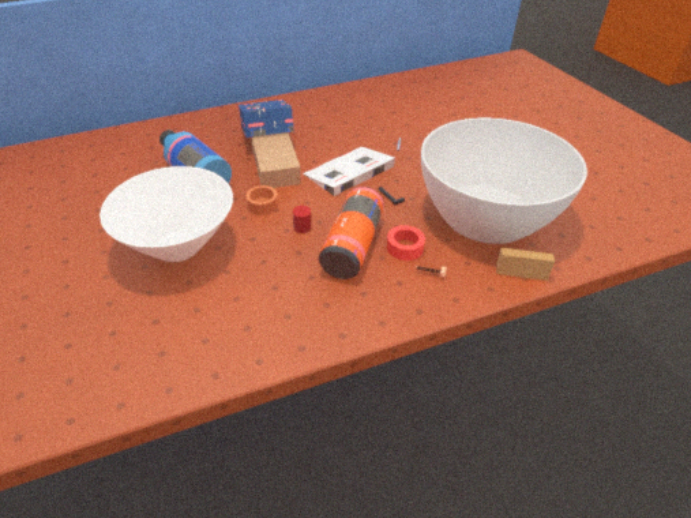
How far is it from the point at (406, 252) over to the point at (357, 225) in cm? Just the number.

7.4

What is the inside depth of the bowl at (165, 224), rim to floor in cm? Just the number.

7.1

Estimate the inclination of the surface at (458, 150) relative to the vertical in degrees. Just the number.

22

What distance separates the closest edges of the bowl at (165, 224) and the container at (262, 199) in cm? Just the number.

5.8

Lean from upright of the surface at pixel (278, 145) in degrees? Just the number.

90

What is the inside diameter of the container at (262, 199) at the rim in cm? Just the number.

3.5

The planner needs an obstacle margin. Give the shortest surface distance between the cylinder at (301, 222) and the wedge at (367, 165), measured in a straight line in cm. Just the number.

7.2

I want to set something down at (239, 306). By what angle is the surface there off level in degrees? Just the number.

0

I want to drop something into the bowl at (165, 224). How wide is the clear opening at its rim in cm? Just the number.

15.9

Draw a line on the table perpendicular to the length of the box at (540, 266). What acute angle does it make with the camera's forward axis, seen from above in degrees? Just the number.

9

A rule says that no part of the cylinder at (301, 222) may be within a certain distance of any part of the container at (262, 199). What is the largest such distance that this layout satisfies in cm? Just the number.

4.2

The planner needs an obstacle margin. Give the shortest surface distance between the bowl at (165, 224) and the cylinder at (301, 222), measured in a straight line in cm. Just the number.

8.9

